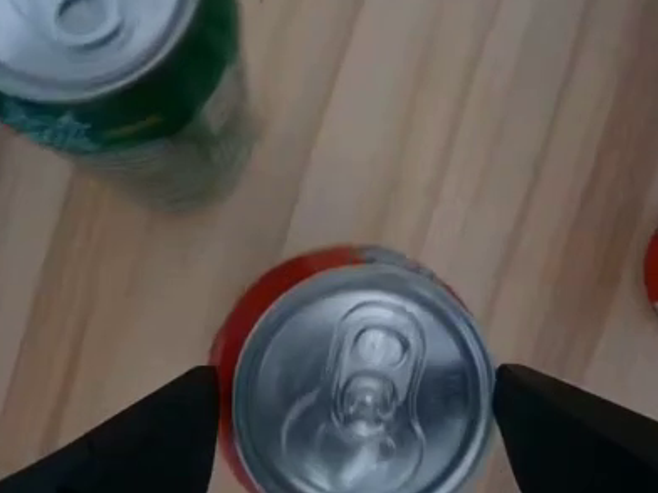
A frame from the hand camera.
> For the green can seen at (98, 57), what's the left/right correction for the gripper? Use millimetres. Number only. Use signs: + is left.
49
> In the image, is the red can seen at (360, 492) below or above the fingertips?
below
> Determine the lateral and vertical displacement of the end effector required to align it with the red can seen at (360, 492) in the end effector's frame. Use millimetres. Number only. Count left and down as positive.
(-1, 15)
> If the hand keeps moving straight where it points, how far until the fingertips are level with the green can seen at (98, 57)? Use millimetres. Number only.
16
